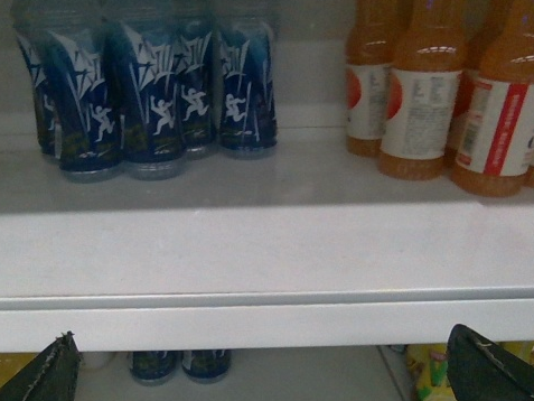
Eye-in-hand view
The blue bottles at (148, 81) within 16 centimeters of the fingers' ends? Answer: No.
